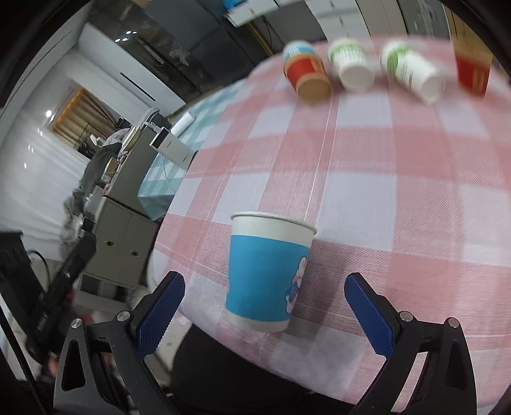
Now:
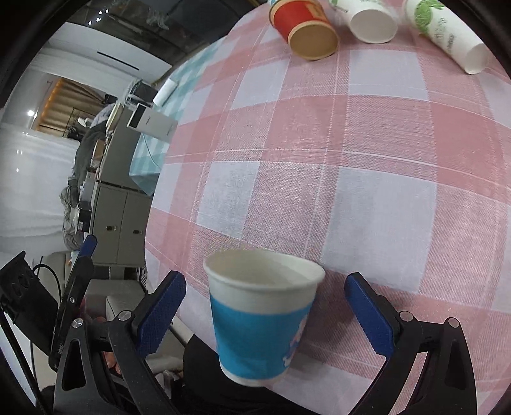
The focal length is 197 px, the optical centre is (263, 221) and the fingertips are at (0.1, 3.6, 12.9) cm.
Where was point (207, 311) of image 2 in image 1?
[215, 295]
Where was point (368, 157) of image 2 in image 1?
[347, 165]
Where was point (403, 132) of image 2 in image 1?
[372, 147]
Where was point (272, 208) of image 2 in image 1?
[277, 203]
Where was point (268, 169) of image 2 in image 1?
[275, 178]
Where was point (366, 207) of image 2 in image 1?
[346, 197]
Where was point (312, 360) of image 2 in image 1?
[307, 323]
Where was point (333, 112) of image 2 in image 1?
[324, 138]
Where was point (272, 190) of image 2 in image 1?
[278, 191]
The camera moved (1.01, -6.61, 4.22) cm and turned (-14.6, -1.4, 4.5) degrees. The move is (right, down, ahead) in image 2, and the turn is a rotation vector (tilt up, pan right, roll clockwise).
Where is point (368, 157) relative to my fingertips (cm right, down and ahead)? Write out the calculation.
In image 1: (347, 165)
Lens distortion: significant, but it mostly cancels in the depth
Corrected for the turn = (347, 165) rotated by (14.6, 1.4, -4.5) degrees = (356, 96)
Disparity in y = 96 − 157 = -61 px
Pixels from centre = 96 − 221 = -125 px
Depth = (focal length × move down − pixels from centre × move ahead) / disparity = (197 × (-6.61) − (-125) × 4.22) / (-61) = (-1302.17 − (-527.5)) / (-61) = -774.67 / (-61) = 12.7 cm
Right of the camera ≈ 7.9 cm
Down from the camera ≈ -4.8 cm
Offset = (right, down, depth) − fingertips = (7.9, -4.8, 12.7) − (0.1, 3.6, 12.9) = (7.8, -8.4, -0.2) cm
Would the fingertips close on that exact spot? no
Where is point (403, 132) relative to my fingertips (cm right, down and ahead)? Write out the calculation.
In image 1: (372, 147)
Lens distortion: significant, but it mostly cancels in the depth
Corrected for the turn = (372, 147) rotated by (14.6, 1.4, -4.5) degrees = (386, 70)
Disparity in y = 70 − 132 = -62 px
Pixels from centre = 70 − 221 = -151 px
Depth = (focal length × move down − pixels from centre × move ahead) / disparity = (197 × (-6.61) − (-151) × 4.22) / (-62) = (-1302.17 − (-637.22)) / (-62) = -664.95 / (-62) = 10.7 cm
Right of the camera ≈ 10.4 cm
Down from the camera ≈ -6.6 cm
Offset = (right, down, depth) − fingertips = (10.4, -6.6, 10.7) − (0.1, 3.6, 12.9) = (10.3, -10.2, -2.2) cm
Would the fingertips close on that exact spot? no
